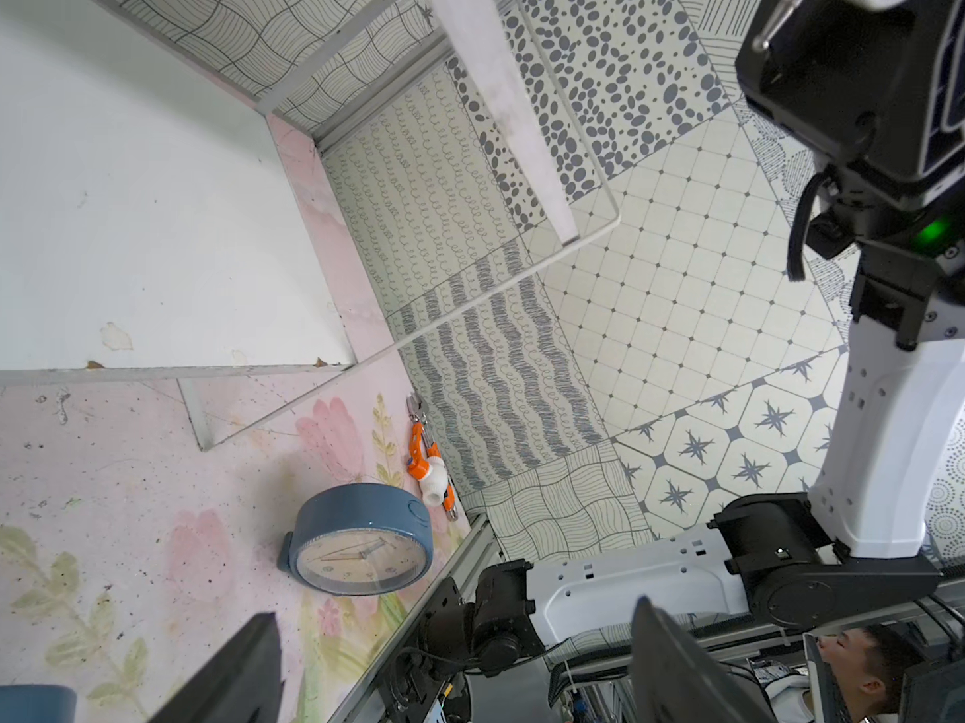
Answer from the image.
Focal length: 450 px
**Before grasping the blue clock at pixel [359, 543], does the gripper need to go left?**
Yep.

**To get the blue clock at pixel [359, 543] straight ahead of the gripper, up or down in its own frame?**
It's down in the gripper's frame.

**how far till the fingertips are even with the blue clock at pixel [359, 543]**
The blue clock at pixel [359, 543]: 212 mm.

